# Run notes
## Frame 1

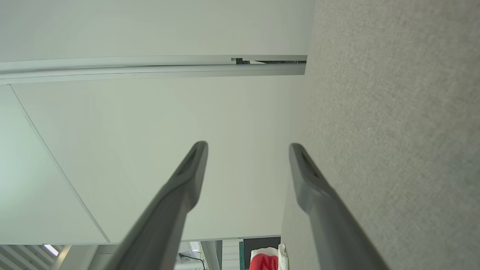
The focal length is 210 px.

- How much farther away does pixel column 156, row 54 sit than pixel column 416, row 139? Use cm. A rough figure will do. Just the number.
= 51
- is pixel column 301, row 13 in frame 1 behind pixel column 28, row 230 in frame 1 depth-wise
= No
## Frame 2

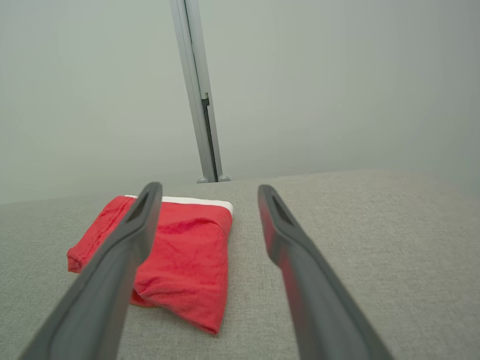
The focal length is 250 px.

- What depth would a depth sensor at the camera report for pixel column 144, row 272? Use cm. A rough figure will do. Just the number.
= 21
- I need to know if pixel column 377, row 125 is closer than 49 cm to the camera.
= No
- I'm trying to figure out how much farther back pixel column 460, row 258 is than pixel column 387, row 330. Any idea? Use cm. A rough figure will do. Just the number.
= 6
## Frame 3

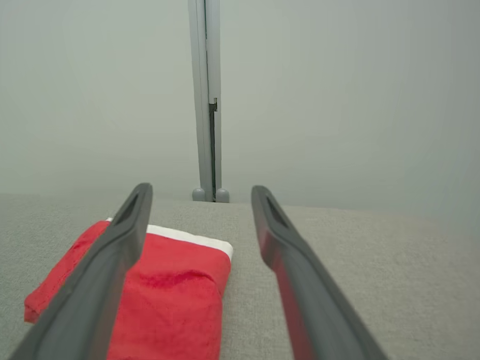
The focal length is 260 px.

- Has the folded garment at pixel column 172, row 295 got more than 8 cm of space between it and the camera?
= Yes
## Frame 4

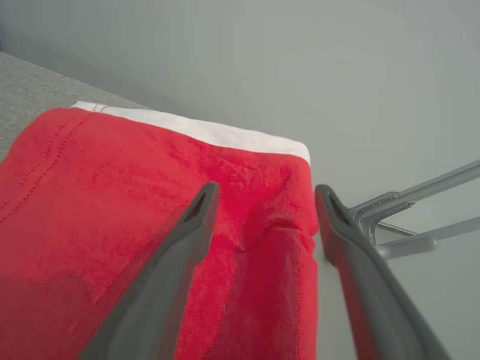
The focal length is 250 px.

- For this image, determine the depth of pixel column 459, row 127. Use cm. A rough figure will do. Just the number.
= 46
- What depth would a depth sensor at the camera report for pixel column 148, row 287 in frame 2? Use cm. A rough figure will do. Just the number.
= 20
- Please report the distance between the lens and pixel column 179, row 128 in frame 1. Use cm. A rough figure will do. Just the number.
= 79
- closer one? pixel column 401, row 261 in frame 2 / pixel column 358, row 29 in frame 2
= pixel column 401, row 261 in frame 2
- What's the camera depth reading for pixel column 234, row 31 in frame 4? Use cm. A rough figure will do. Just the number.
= 37
